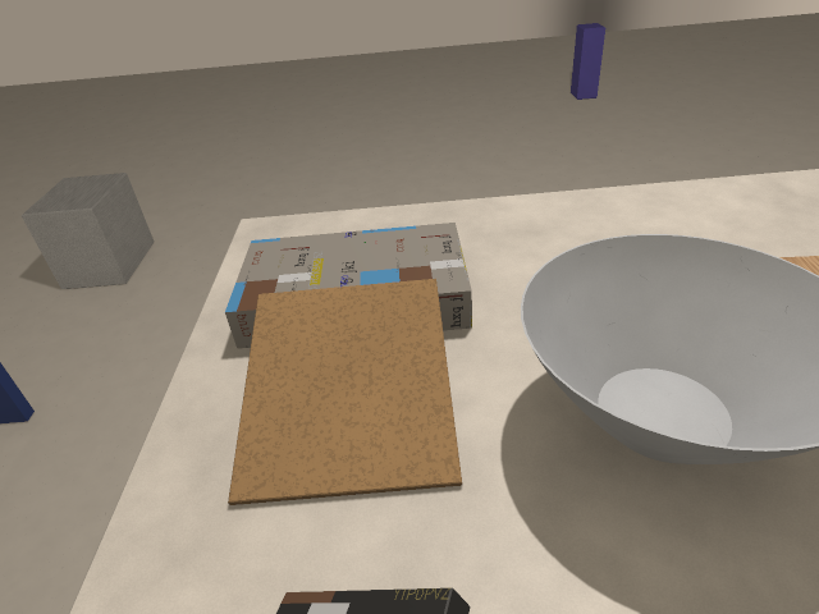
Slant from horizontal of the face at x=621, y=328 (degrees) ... 53
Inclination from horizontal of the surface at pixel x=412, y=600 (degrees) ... 31
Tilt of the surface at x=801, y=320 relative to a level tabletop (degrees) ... 58
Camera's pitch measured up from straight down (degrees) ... 53
